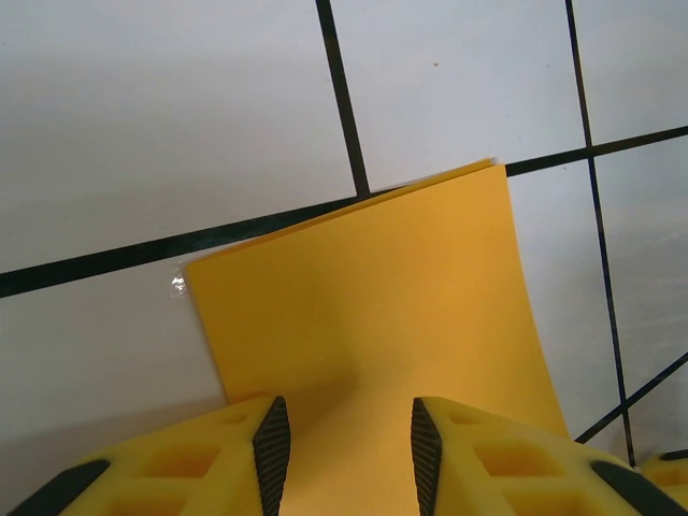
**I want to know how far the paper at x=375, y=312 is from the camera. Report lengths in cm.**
10.7 centimeters.

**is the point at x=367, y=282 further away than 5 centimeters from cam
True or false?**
True.

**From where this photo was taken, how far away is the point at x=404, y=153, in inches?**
4.4 inches.

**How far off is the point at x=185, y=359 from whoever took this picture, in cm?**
8.5 centimeters.

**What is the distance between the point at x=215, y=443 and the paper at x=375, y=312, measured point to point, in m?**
0.050 meters.

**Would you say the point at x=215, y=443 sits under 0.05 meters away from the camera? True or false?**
False.

